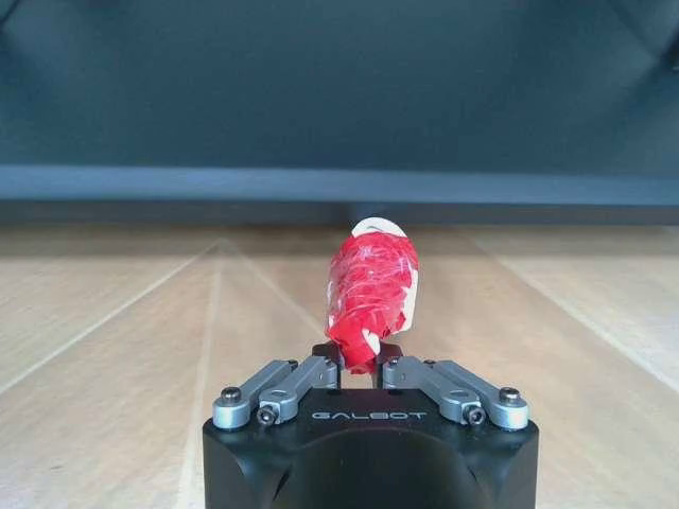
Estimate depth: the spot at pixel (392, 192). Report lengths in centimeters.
25.0
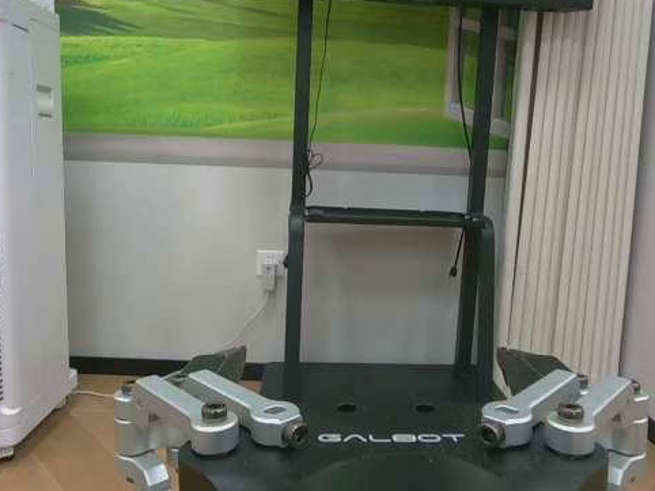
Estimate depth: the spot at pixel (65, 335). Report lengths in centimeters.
145.8
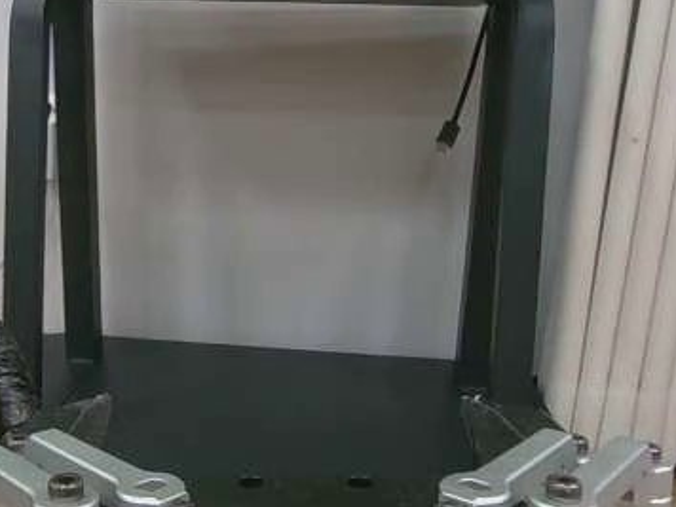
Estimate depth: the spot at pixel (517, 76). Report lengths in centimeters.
75.0
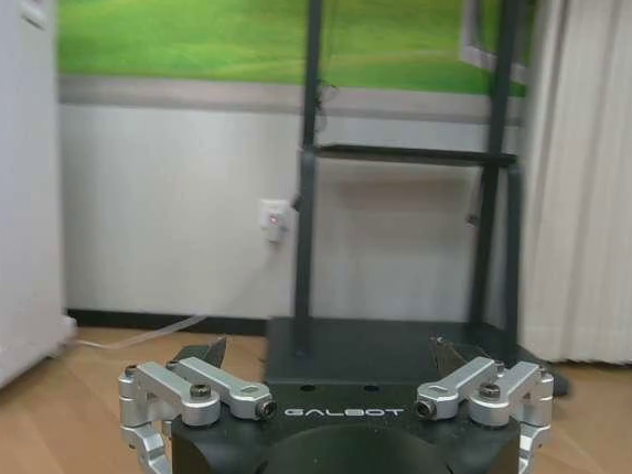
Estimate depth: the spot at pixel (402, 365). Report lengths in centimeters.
100.3
